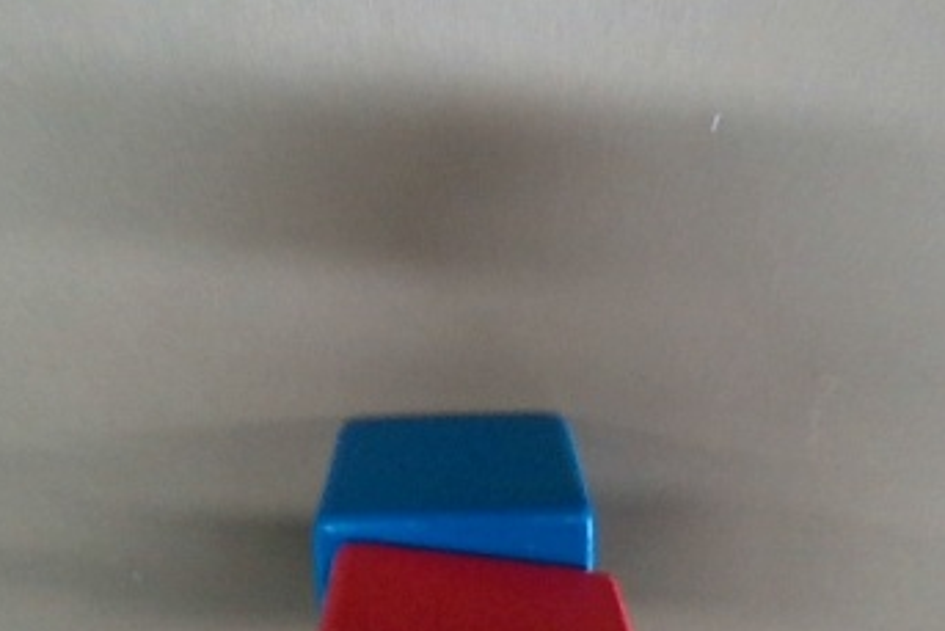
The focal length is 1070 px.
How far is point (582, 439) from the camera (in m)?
0.234
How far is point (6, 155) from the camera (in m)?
0.207
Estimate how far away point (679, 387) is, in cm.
23.2
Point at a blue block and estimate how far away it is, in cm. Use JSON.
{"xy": [491, 486], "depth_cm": 20.0}
